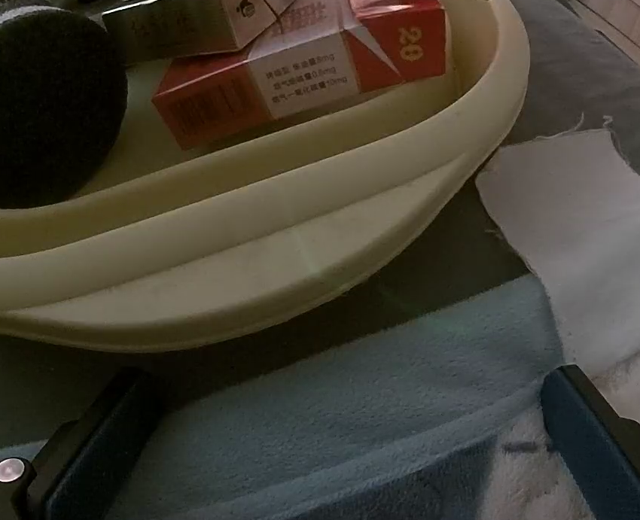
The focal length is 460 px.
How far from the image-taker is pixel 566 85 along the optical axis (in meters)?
0.175

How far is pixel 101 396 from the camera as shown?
0.303ft

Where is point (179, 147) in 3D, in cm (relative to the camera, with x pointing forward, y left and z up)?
(12.6, 4.0, 3.1)

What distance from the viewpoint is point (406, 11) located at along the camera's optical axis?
0.350 ft

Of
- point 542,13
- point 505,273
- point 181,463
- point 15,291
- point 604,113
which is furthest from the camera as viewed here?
point 542,13

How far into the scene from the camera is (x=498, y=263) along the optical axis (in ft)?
0.410

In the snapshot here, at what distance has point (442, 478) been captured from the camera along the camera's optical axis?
0.306 feet

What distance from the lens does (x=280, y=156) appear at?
106 mm

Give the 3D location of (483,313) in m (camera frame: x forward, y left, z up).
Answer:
(0.115, -0.042, -0.014)

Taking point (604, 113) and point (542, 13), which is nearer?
point (604, 113)

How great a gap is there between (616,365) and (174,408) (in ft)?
0.369

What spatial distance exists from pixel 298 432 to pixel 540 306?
70 millimetres

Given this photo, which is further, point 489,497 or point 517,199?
point 517,199

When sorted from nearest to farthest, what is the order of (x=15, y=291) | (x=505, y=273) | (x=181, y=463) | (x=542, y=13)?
(x=15, y=291) < (x=181, y=463) < (x=505, y=273) < (x=542, y=13)

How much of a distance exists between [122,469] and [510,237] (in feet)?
0.390

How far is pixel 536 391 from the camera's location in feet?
0.337

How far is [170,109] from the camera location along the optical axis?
11.6 cm

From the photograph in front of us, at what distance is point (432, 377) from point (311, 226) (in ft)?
0.159

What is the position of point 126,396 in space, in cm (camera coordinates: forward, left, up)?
(9.3, 4.2, -3.0)

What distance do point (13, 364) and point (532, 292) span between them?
14.4 cm

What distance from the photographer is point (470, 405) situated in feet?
0.335

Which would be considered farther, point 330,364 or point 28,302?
point 330,364

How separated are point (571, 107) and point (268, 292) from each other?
0.512 feet
